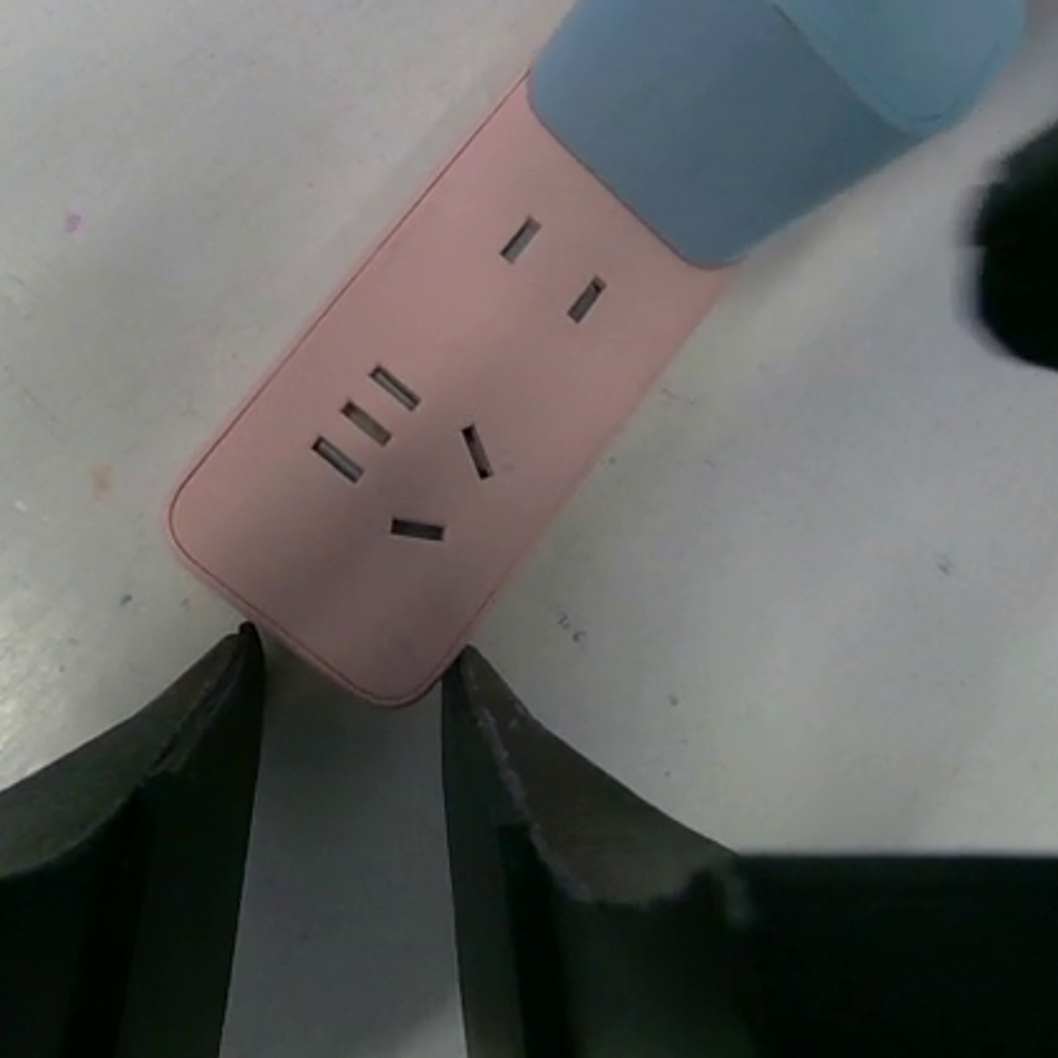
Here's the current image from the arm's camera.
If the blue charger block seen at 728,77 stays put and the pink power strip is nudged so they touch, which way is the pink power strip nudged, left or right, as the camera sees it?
right
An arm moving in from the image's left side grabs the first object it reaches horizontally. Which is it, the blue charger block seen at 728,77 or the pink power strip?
the pink power strip
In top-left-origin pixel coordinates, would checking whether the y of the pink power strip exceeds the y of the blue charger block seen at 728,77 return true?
yes
